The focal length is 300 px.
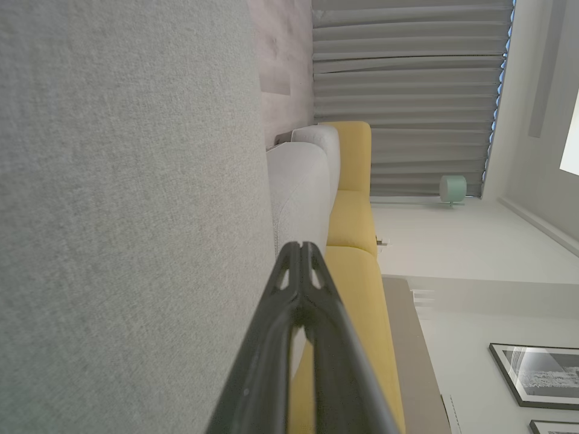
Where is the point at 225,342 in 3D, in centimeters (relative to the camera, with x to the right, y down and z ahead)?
(-5.5, 10.8, 25.0)

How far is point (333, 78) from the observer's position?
3431 millimetres

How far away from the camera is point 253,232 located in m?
0.321

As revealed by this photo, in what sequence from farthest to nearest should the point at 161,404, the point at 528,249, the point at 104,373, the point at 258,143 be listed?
the point at 528,249
the point at 258,143
the point at 161,404
the point at 104,373

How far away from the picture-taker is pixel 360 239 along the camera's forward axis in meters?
1.857

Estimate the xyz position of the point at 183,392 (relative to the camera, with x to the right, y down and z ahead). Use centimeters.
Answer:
(-7.1, 11.8, 19.2)

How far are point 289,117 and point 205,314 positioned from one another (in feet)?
7.065

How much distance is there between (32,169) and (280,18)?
218.7 centimetres

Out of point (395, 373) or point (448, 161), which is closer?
point (395, 373)

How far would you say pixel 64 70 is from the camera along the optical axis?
11.9cm

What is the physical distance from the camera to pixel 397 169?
3.661m

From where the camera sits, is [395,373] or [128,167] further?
[395,373]

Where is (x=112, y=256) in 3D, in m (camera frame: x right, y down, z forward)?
(-0.084, 0.019, 0.141)

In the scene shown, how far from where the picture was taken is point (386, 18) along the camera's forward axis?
10.232 ft

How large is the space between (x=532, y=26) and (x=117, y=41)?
13.506 ft

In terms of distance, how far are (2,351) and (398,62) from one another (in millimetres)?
3823

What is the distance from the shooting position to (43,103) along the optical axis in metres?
0.111

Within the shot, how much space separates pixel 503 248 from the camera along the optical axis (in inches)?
90.19

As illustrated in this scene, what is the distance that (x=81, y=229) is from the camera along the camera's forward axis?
0.413 feet

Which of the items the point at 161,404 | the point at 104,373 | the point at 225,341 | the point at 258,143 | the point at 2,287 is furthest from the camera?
the point at 258,143

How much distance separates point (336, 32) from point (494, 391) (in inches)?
137.65

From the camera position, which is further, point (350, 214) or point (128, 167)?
point (350, 214)

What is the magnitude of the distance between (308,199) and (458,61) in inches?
128.43
